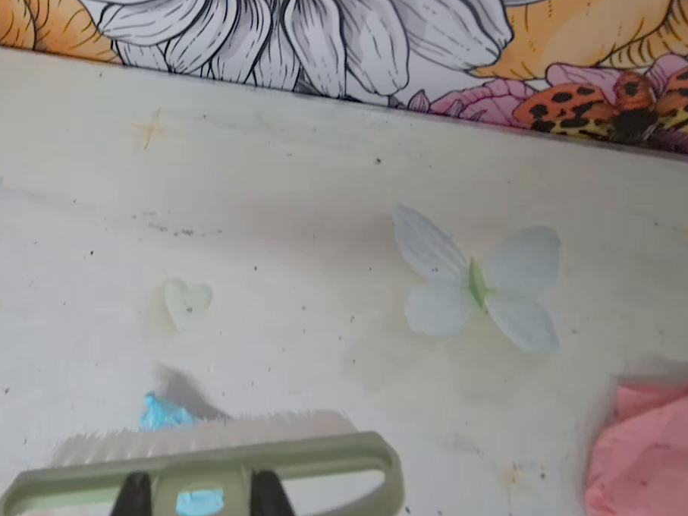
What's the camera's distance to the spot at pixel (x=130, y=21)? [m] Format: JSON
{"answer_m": 0.36}

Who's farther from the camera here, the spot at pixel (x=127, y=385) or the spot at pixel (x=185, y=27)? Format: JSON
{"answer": "spot at pixel (x=185, y=27)"}

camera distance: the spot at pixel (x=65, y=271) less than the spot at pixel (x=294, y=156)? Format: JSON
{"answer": true}

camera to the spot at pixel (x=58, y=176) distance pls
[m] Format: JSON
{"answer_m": 0.35}

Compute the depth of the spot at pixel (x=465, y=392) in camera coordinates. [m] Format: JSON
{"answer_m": 0.34}

